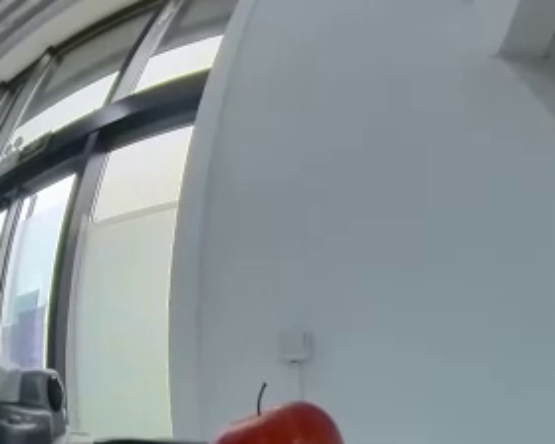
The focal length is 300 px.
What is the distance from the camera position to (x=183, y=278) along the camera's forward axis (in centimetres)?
90.9

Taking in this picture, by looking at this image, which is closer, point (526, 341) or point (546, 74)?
point (526, 341)

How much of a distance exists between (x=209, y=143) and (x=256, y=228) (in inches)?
15.45

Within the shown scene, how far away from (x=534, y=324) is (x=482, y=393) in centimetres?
24.7

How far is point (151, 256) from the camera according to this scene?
138.6 cm

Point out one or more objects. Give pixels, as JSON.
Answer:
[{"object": "apple", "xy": [282, 443]}]

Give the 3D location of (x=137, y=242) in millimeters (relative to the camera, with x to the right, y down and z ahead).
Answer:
(-637, 66, 1454)

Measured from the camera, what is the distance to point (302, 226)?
0.87 metres

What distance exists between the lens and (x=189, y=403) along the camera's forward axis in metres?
0.74

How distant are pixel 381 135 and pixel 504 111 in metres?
0.46

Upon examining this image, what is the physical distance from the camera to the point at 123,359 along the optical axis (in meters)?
1.20

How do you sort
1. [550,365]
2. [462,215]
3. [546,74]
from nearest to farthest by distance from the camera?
[550,365] → [462,215] → [546,74]

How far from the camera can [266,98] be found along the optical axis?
3.762 ft

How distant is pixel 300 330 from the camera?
2.434 ft

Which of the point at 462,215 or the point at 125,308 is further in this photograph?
the point at 125,308

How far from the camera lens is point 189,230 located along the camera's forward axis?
97.7 centimetres

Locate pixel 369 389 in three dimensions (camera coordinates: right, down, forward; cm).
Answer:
(20.2, 39.6, 62.0)

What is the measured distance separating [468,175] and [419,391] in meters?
0.65
